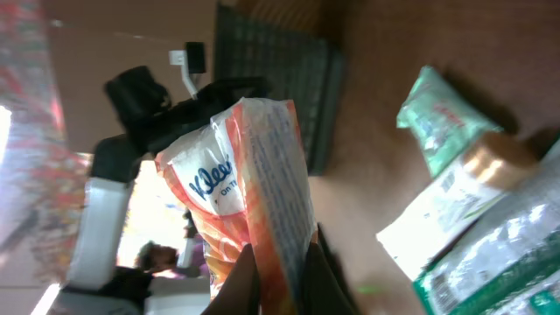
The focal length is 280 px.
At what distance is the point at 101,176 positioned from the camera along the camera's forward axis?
0.418 m

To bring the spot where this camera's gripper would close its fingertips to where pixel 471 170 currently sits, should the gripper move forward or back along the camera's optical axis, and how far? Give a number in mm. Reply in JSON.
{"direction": "forward", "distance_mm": 152}

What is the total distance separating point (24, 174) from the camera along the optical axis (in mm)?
2768

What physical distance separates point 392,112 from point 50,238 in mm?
3793

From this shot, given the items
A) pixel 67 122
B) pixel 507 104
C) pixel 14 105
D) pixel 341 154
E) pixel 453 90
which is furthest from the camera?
pixel 14 105

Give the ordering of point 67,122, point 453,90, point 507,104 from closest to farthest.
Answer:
point 507,104, point 453,90, point 67,122

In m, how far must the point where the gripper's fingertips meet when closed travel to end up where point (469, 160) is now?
0.231

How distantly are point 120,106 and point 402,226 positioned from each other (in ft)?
1.392

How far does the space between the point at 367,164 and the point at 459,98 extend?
227 mm

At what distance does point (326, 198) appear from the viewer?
68.8 centimetres

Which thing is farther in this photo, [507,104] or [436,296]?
[436,296]

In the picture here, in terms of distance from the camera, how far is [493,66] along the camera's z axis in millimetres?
279

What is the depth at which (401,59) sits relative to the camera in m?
0.429

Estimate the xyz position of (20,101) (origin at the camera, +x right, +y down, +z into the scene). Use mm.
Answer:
(-2348, -499, 2570)

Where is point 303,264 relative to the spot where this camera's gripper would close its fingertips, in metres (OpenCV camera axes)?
(0.008, -0.004, -0.014)

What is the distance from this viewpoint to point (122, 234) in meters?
0.451

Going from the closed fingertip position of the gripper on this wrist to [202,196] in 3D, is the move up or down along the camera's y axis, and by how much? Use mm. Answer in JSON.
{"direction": "up", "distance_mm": 20}

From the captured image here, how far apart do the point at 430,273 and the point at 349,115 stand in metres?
0.349

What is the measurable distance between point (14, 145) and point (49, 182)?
448mm

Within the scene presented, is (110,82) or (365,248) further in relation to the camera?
(365,248)

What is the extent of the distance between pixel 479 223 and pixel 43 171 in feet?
11.780

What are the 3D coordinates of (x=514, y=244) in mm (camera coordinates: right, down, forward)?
(197, 73, 234)

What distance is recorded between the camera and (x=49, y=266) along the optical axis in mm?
3093

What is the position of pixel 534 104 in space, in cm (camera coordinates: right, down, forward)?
(21.9, -4.4, 24.0)

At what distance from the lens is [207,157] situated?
10.4cm

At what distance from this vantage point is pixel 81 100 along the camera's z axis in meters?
0.955

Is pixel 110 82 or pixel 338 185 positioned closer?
pixel 110 82
